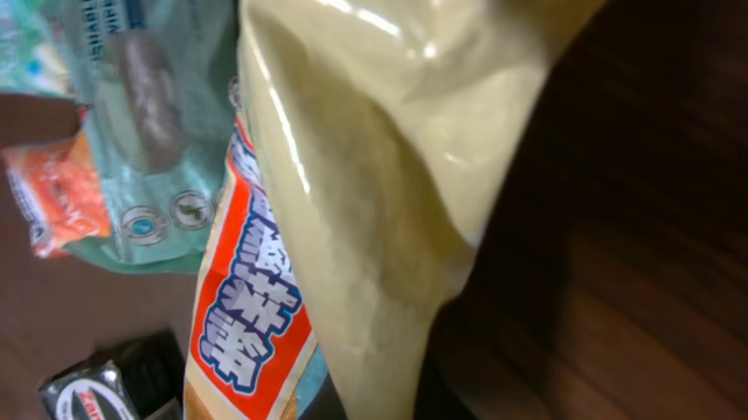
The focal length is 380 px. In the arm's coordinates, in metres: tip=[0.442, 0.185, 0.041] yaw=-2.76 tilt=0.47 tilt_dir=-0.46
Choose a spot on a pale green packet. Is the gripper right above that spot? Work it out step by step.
Pale green packet: pixel (149, 50)
Going straight down, the gripper lands at: (413, 291)
Offset right in the picture: about -0.078 m
Offset up in the picture: about 0.083 m
Picture right, in the arm's axes = (cos(yaw), sin(yaw)) = (cos(-2.76), sin(-2.76)) = (-0.928, -0.372)
Picture up, in the arm's axes = (-sin(yaw), cos(yaw)) = (0.372, -0.928)
Move = offset right * picture right + offset up * picture up = -0.078 * (-0.928, -0.372) + 0.083 * (0.372, -0.928) = (0.103, -0.048) m
Goal = tip + move = (0.442, 0.185) + (0.103, -0.048) = (0.545, 0.137) m
Distance to move = sqrt(0.103^2 + (-0.048)^2) = 0.114 m
Lined up (within 0.02 m)? 0.114 >= 0.02, so no
